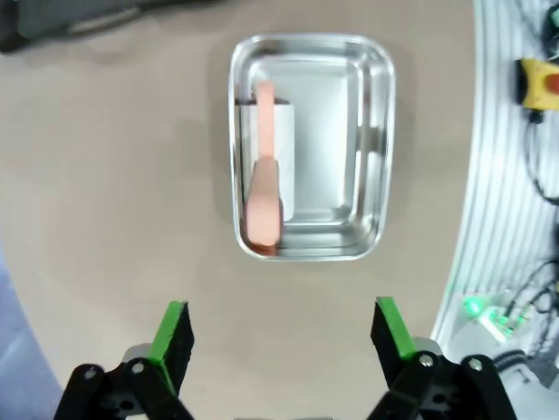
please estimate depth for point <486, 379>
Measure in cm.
Roughly 7.7 centimeters from the viewpoint.
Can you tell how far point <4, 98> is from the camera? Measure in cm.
Somewhere near 27.2 centimeters.
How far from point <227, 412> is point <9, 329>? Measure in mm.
I get 1910 millimeters.
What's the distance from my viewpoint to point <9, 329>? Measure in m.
I'd estimate 1.428 meters.
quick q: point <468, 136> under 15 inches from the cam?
yes
